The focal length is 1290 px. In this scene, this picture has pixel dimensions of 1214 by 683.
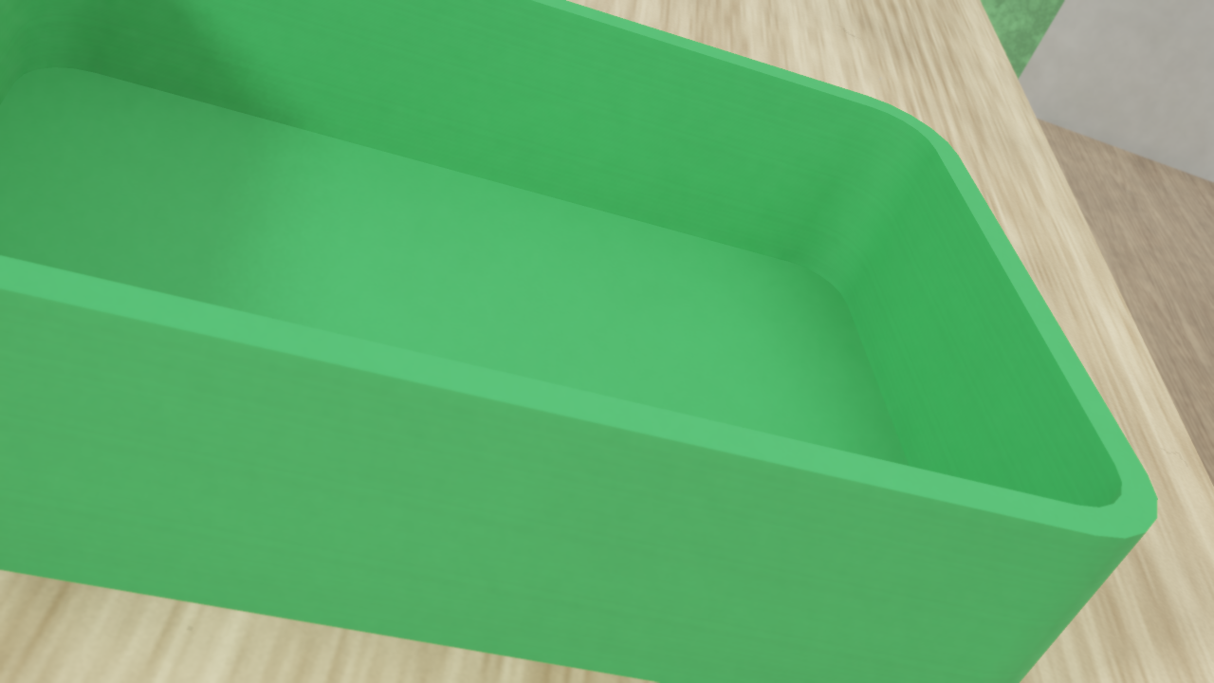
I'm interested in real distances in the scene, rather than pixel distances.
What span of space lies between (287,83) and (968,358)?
0.469ft

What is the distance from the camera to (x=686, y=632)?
180 millimetres

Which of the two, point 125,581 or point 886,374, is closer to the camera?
point 125,581

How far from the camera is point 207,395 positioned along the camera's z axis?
5.84 inches

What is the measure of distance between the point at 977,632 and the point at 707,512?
0.05 meters

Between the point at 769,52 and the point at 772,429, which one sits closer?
the point at 772,429

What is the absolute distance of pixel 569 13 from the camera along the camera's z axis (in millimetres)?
255

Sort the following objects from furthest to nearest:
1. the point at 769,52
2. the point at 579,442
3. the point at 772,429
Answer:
the point at 769,52, the point at 772,429, the point at 579,442

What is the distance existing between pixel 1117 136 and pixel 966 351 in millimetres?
3449

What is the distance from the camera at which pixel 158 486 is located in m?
0.16

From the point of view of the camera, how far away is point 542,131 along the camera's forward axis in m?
0.27

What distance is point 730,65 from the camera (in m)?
0.27

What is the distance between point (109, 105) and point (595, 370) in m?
0.11

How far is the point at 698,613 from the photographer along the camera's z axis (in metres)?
0.18

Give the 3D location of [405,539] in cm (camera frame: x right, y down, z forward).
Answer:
(-2.6, 2.5, 16.5)

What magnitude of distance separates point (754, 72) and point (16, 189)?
0.464 ft

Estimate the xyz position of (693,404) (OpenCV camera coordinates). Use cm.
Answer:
(1.6, 1.2, 23.8)

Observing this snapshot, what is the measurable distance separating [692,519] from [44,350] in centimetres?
8.0

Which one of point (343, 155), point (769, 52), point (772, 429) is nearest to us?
point (772, 429)

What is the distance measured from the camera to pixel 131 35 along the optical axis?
251 millimetres

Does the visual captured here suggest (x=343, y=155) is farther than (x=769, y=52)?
No

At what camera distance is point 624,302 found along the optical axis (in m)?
0.26

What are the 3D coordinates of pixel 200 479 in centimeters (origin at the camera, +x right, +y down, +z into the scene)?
(-4.9, 1.7, 15.6)
